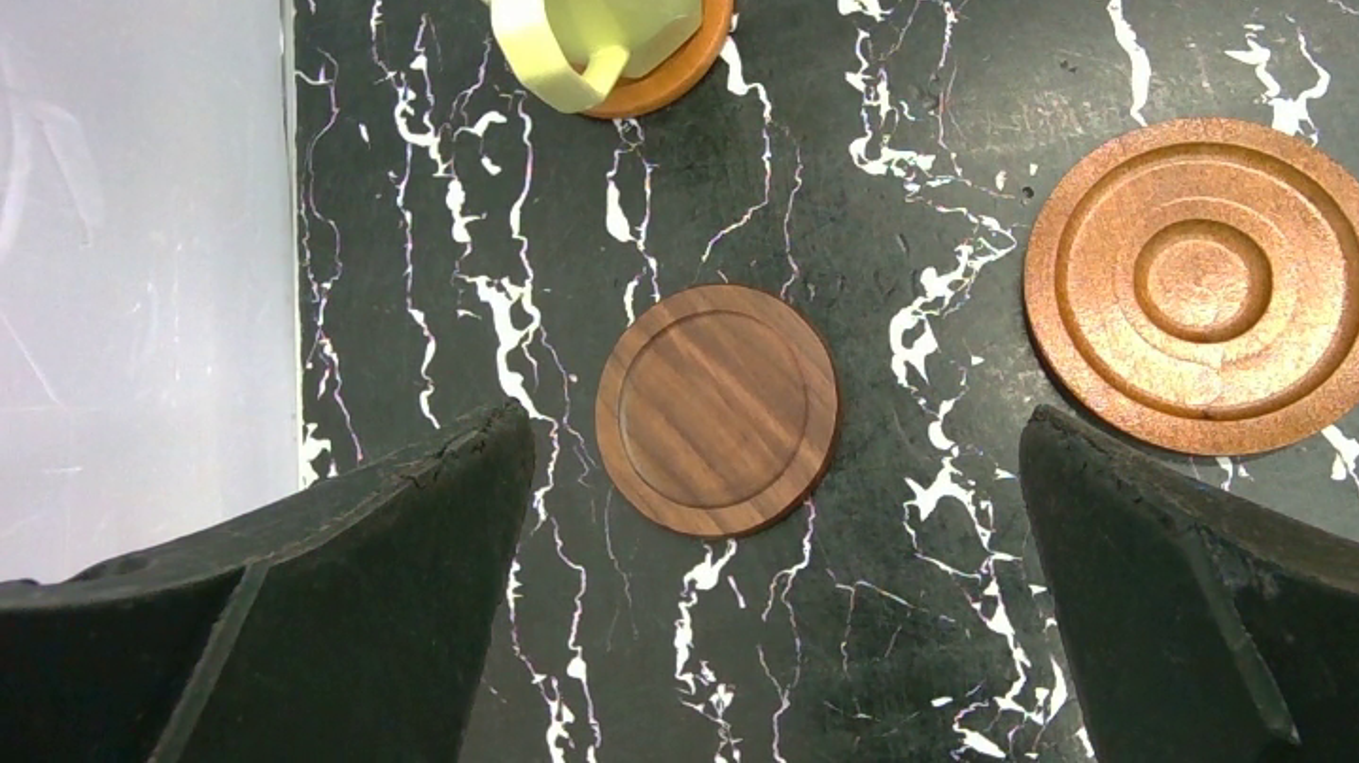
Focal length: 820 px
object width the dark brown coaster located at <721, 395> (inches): 3
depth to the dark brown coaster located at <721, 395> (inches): 11
